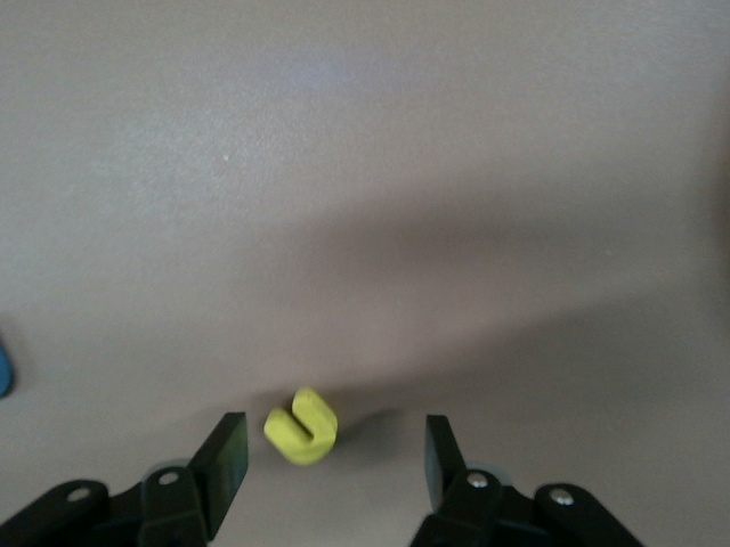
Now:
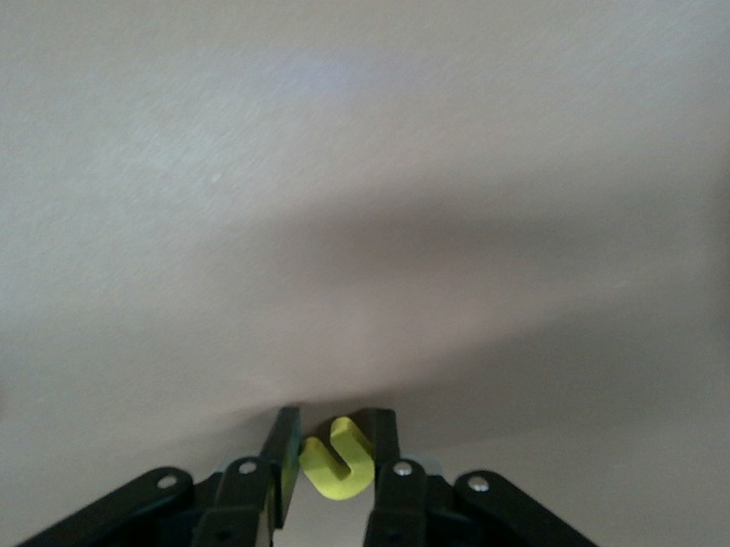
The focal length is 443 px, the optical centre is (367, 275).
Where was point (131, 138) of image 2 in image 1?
[146, 123]
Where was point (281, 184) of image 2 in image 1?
[283, 163]
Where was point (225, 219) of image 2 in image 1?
[232, 197]
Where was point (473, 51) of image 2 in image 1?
[460, 35]
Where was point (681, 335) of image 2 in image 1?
[665, 301]
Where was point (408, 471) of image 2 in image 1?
on the gripper
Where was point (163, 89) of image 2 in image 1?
[175, 77]
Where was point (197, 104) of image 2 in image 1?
[206, 90]
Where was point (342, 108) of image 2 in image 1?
[339, 91]
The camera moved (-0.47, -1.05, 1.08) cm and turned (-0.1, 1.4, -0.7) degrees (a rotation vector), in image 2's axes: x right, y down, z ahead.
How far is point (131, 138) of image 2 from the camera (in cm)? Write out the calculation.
Same point in image 1: (146, 123)
Lens distortion: small
Corrected for the turn = (146, 123) rotated by (0.1, -1.4, 0.7) degrees = (134, 117)
Disparity in y = 117 - 138 = -21 px
Pixels from centre = 117 - 275 = -158 px
Depth = (focal length · move down - pixels from centre · move ahead) / disparity = (443 · (-1.05) - (-158) · 1.08) / (-21) = (-465.15 - (-170.64)) / (-21) = -294.51 / (-21) = 14.0 cm
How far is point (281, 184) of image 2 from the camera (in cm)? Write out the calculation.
Same point in image 1: (283, 163)
Lens distortion: small
Corrected for the turn = (283, 163) rotated by (0.1, -1.4, 0.7) degrees = (273, 161)
Disparity in y = 161 - 184 = -23 px
Pixels from centre = 161 - 275 = -114 px
Depth = (focal length · move down - pixels from centre · move ahead) / disparity = (443 · (-1.05) - (-114) · 1.08) / (-23) = (-465.15 - (-123.12)) / (-23) = -342.03 / (-23) = 14.9 cm
